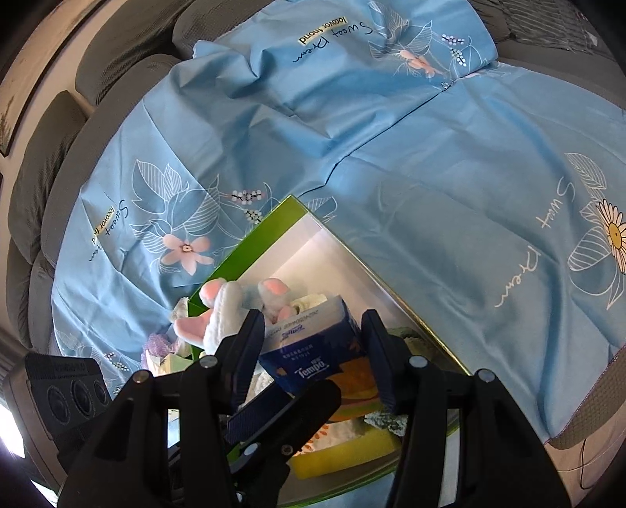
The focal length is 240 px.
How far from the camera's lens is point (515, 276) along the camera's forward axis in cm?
15.8

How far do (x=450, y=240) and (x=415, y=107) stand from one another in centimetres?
30.3

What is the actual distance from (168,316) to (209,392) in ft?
1.515

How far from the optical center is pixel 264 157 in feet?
1.221

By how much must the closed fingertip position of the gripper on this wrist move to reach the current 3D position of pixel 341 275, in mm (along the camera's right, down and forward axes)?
(29, -15, 137)

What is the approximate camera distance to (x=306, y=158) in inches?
16.00

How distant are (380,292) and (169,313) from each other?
1.385 ft

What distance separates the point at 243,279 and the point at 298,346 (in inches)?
8.65

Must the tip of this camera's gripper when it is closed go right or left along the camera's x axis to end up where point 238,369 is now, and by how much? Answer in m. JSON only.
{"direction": "left", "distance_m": 0.030}

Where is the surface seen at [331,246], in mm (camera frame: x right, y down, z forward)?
(21, -11, 297)

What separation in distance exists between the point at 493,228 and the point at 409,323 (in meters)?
0.127

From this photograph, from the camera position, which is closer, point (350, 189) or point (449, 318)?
point (449, 318)

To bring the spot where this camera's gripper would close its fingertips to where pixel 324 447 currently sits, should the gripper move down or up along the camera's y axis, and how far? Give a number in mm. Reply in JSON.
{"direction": "down", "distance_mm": 97}

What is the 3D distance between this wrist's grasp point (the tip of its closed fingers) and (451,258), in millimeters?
162

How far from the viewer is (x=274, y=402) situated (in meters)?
0.122

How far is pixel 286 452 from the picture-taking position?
0.234 ft

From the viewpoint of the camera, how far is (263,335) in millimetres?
112

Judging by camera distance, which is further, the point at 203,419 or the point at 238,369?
the point at 238,369

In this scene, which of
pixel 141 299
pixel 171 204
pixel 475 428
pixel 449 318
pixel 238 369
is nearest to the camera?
pixel 475 428

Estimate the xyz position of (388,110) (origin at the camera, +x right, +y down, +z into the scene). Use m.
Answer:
(0.133, -0.261, 0.360)

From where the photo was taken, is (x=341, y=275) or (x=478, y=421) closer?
(x=478, y=421)

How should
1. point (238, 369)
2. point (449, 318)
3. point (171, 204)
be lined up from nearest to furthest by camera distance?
point (238, 369) → point (449, 318) → point (171, 204)

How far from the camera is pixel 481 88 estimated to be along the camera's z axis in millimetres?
288

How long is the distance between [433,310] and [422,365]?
150 millimetres

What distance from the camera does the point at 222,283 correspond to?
0.234 metres

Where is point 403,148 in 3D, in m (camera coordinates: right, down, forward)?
(0.135, -0.163, 0.322)

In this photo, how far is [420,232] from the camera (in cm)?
24.7
